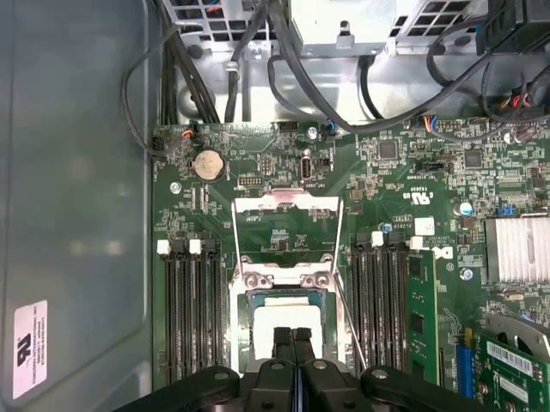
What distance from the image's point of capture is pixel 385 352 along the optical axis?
0.727 ft

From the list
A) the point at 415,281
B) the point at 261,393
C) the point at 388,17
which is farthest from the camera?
the point at 415,281

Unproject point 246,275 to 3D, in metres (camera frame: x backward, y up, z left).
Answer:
(-0.224, -0.043, 0.018)

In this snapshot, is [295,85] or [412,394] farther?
[295,85]

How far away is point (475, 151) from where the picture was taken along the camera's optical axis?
0.232 m

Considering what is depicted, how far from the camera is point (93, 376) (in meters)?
0.160

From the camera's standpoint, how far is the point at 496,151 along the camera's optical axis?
0.232 metres

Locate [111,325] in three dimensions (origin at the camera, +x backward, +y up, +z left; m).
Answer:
(-0.179, -0.061, 0.085)

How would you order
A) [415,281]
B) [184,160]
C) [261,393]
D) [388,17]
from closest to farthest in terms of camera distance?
[261,393], [388,17], [415,281], [184,160]

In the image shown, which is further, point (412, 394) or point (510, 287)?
point (510, 287)

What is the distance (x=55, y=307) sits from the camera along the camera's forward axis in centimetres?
13.4

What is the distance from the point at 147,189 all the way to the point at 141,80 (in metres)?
0.072

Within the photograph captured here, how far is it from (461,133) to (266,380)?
0.704 ft

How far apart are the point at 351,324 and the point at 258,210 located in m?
0.097

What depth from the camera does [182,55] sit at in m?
0.243

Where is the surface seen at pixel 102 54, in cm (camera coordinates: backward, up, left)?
(-17.5, 8.0, 8.8)

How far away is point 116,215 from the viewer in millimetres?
187

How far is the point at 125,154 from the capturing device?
20.0 centimetres

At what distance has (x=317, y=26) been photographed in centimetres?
15.5

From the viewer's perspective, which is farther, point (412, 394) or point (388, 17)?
point (388, 17)

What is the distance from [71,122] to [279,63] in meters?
0.158

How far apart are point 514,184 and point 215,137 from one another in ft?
0.679

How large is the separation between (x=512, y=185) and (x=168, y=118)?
246mm
